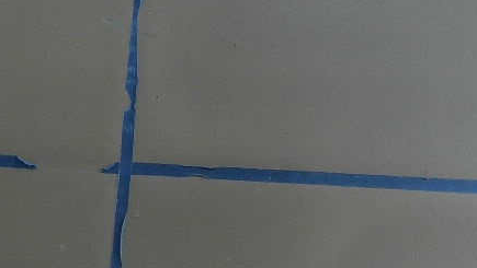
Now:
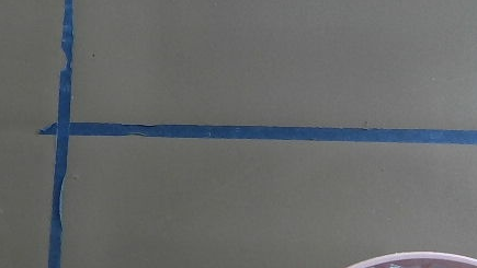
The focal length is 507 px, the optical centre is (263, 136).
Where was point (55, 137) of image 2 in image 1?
[117, 176]
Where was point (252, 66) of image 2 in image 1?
[313, 112]
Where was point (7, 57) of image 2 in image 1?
[72, 96]
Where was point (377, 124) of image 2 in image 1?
[437, 173]
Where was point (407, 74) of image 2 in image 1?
[468, 125]
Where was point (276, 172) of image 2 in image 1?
[336, 218]
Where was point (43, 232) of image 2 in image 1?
out of view
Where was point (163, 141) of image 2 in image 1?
[224, 184]
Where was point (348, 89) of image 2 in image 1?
[408, 137]
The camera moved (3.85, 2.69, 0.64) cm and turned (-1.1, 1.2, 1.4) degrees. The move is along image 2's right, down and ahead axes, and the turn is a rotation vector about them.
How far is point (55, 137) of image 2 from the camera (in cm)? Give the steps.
Same point in image 1: (117, 176)
Lens distortion: small
Without the rotation = (117, 176) rotated by (1.1, -1.2, -1.4) degrees = (107, 170)
Parallax in x = 107 - 55 = 52 px
Pixels from centre = 107 - 263 = -156 px
Depth = (focal length · move right - pixels from centre · move ahead) / parallax = (507 · 3.85 - (-156) · 0.64) / 52 = (1951.95 - (-99.84)) / 52 = 2051.79 / 52 = 39.5 cm
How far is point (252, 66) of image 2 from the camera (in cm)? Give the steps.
Same point in image 1: (313, 112)
Lens distortion: small
Without the rotation = (313, 112) rotated by (1.1, -1.2, -1.4) degrees = (302, 101)
Parallax in x = 302 - 252 = 50 px
Pixels from centre = 302 - 263 = 39 px
Depth = (focal length · move right - pixels from centre · move ahead) / parallax = (507 · 3.85 - 39 · 0.64) / 50 = (1951.95 - 24.96) / 50 = 1926.99 / 50 = 38.5 cm
